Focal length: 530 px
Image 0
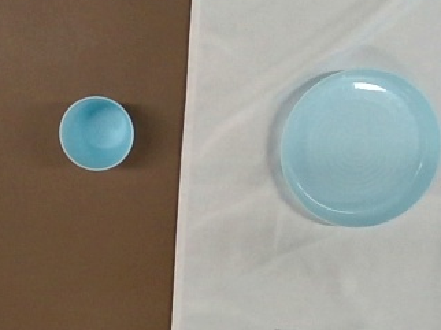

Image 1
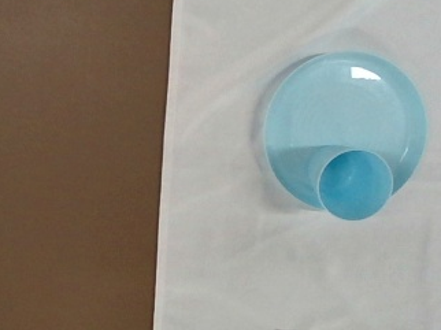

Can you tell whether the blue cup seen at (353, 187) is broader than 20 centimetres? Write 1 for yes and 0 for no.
0
